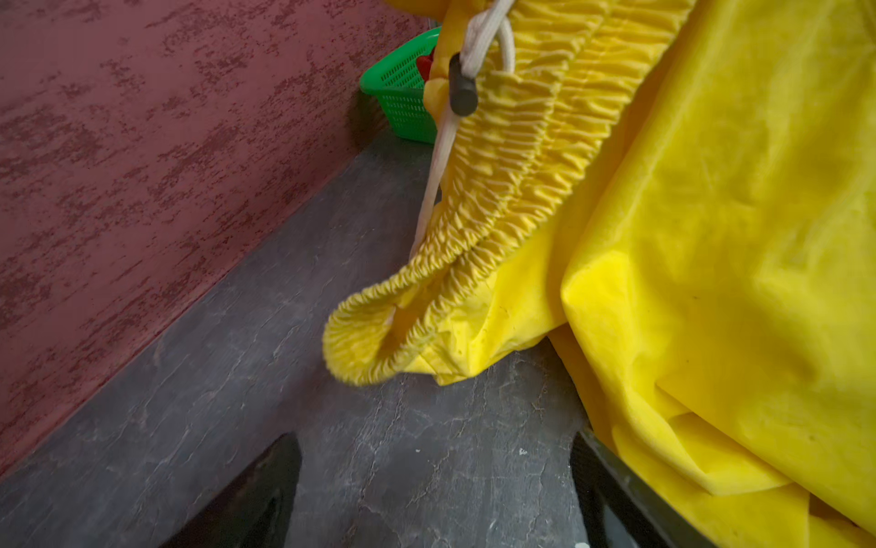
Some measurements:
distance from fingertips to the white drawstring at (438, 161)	4 in
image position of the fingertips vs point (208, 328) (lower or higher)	lower
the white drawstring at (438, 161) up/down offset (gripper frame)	up: 3 in
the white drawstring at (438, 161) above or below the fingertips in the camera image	above
